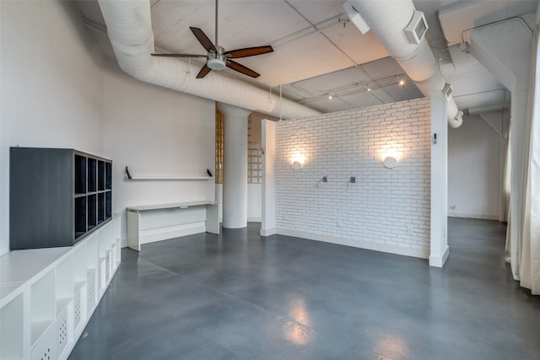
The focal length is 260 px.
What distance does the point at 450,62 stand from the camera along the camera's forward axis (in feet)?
17.0

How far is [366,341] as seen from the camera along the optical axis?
86.9 inches

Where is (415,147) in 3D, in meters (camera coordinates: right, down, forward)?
(2.57, -0.58, 4.58)

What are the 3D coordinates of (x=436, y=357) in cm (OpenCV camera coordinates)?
(129, 137, 200)

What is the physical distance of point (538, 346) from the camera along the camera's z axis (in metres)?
2.14

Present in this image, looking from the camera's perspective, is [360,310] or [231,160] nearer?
[360,310]

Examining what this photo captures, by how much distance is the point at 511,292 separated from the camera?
10.4 ft

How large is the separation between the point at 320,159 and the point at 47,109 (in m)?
4.64

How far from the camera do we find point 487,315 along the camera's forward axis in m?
2.62

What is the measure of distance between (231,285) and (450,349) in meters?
2.33

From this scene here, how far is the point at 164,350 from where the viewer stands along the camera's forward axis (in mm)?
2090

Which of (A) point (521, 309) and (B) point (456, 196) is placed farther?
(B) point (456, 196)

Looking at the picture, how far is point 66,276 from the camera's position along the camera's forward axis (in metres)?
2.14

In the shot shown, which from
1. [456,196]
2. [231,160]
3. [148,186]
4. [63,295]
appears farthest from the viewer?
[456,196]

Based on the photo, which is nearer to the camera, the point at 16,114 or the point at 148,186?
the point at 16,114

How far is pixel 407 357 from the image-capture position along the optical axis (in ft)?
6.54

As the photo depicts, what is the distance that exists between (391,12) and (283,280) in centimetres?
340

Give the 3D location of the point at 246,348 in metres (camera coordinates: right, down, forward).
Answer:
(-0.19, 1.38, 2.11)

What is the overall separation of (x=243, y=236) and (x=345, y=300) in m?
3.58

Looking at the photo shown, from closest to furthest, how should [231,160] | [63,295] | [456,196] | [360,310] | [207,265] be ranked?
1. [63,295]
2. [360,310]
3. [207,265]
4. [231,160]
5. [456,196]

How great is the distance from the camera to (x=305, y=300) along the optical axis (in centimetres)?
294

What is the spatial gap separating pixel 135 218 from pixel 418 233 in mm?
5191

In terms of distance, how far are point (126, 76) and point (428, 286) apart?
250 inches
